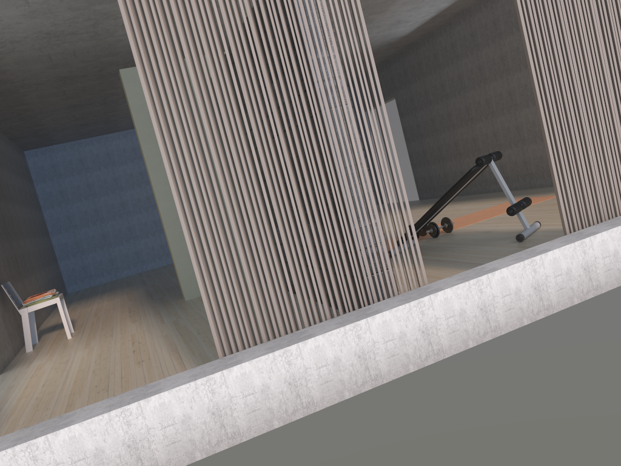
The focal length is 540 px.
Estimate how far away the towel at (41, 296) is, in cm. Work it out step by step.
Edge pixels: (22, 302), (56, 291)
True size: about 35.7 cm
Apparent size = sqrt((56 - 22)^2 + (302 - 291)^2) = 36 px
Depth = focal length * true size / apparent size = 540 * 35.7 / 36 = 535.5 cm
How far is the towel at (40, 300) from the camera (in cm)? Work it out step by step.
Edge pixels: (23, 305), (57, 295)
True size: about 36.1 cm
Apparent size = sqrt((57 - 23)^2 + (305 - 295)^2) = 35 px
Depth = focal length * true size / apparent size = 540 * 36.1 / 35 = 557.0 cm
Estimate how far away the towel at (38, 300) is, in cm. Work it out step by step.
Edge pixels: (22, 303), (58, 292)
True size: about 37.7 cm
Apparent size = sqrt((58 - 22)^2 + (303 - 292)^2) = 38 px
Depth = focal length * true size / apparent size = 540 * 37.7 / 38 = 535.7 cm
